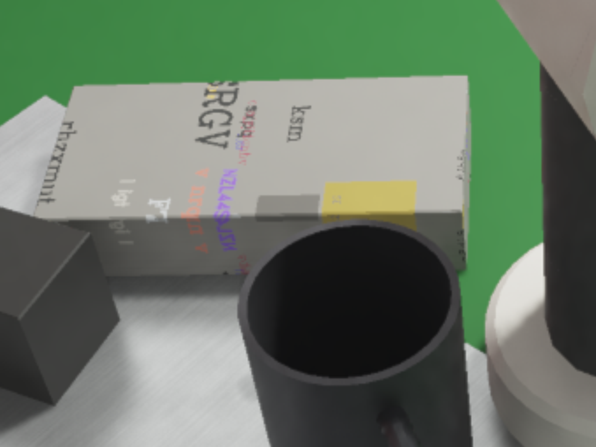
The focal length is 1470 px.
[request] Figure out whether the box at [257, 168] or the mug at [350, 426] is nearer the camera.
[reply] the mug
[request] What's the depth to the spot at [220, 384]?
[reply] 60.5 centimeters
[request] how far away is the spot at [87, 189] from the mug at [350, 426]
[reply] 21.6 centimeters
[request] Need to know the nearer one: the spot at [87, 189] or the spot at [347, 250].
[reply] the spot at [347, 250]
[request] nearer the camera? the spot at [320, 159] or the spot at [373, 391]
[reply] the spot at [373, 391]
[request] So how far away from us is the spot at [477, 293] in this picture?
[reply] 62.2 centimeters
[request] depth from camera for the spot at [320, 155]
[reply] 64.2 centimeters
